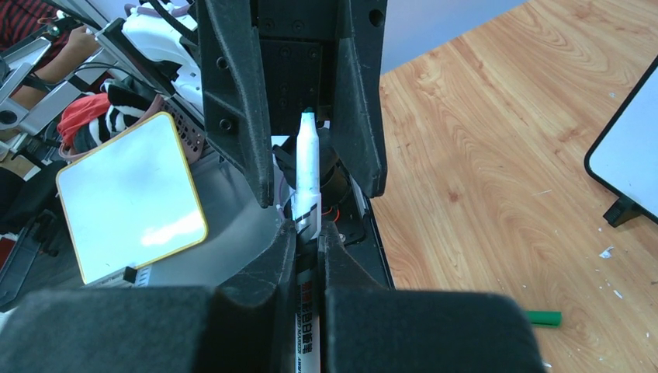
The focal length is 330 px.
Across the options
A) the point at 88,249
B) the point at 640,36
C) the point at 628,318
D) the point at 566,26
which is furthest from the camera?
the point at 88,249

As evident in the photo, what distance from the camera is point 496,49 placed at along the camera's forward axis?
23.12 inches

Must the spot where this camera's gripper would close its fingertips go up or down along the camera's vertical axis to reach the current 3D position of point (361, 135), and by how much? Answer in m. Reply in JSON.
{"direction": "up", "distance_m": 0.039}

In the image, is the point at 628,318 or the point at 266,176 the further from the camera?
the point at 628,318

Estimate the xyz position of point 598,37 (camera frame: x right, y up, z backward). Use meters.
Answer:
(0.415, 0.223, -0.503)

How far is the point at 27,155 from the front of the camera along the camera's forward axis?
2.794 m

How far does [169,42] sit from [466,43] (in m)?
0.528

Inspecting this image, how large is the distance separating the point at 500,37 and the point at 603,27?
144 millimetres

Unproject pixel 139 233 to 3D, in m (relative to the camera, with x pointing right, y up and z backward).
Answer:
(-0.374, -0.098, -0.664)

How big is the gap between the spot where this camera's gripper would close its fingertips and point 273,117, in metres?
0.069

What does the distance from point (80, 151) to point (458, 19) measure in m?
0.889

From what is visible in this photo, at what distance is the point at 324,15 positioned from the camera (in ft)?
0.536

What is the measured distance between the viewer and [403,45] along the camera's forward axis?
701 millimetres

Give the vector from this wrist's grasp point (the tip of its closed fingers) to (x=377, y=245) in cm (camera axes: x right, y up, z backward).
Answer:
(8.0, -6.7, -32.9)

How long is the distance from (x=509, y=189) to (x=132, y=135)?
697 mm

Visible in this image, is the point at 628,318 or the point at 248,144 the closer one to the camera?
the point at 248,144

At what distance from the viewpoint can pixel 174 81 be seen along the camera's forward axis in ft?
1.624

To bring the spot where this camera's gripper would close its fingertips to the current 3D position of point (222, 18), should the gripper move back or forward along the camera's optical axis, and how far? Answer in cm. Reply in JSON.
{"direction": "back", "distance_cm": 2.1}

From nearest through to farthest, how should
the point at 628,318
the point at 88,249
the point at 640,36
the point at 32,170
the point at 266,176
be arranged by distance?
1. the point at 266,176
2. the point at 628,318
3. the point at 640,36
4. the point at 88,249
5. the point at 32,170

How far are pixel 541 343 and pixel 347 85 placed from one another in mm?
340

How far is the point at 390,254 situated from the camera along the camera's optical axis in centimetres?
45.8

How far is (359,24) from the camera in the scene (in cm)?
14.3

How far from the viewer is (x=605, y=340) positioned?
1.012 ft

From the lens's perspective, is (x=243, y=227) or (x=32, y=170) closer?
(x=243, y=227)

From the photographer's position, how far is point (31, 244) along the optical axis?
93.99 inches

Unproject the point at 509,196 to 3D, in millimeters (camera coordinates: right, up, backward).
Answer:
(237, -15, -428)

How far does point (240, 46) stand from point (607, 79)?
1.786 ft
